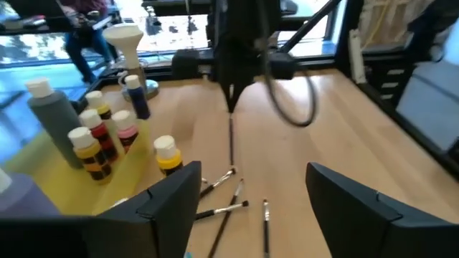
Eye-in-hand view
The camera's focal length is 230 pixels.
<question>From the fingertips, how far forward (along the gripper axis) is the thin dark brush at (231, 140)?
[a] 336 mm
[b] 653 mm
[c] 89 mm
[d] 172 mm</question>
<answer>[a] 336 mm</answer>
<question>By how much, and which way, is the thin dark brush at (231, 140) off to the side of the gripper?</question>
<answer>left 12 mm</answer>
